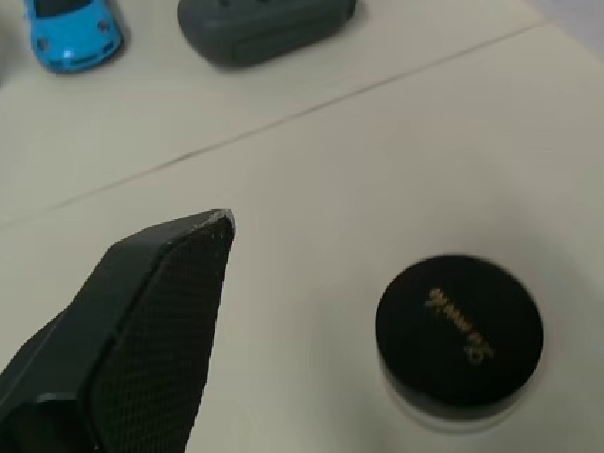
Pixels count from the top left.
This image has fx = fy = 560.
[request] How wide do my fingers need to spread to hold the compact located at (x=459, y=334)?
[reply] 4.9 centimeters
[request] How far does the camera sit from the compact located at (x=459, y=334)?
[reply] 16.8 centimeters
